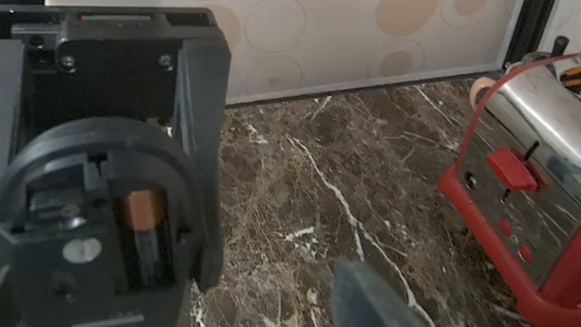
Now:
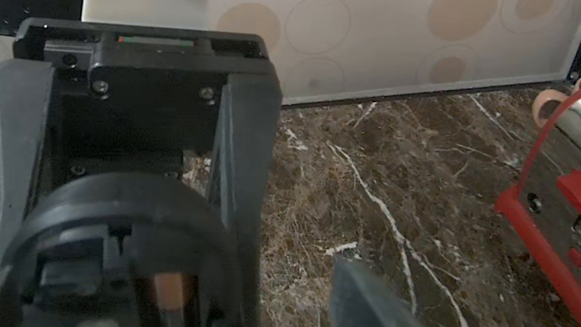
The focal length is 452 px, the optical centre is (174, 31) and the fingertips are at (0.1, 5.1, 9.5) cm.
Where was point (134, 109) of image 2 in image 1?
[99, 82]
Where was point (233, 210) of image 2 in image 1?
[194, 150]
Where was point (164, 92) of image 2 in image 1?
[126, 63]
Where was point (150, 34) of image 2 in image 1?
[109, 12]
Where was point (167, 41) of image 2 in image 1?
[126, 17]
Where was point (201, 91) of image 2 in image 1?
[160, 59]
